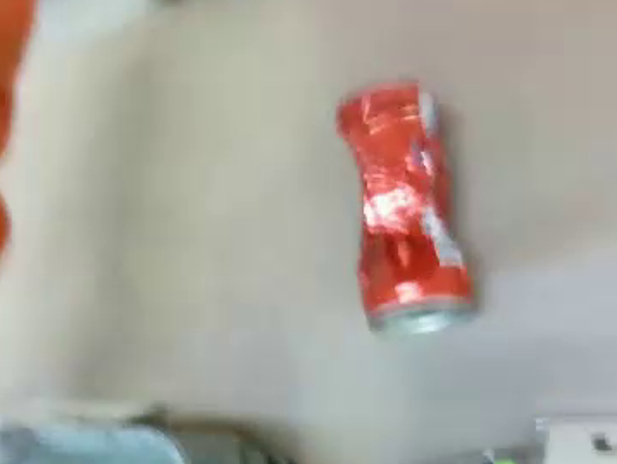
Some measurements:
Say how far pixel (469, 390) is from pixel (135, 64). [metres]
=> 0.332
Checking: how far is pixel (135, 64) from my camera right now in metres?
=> 0.451
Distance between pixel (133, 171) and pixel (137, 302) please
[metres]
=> 0.093
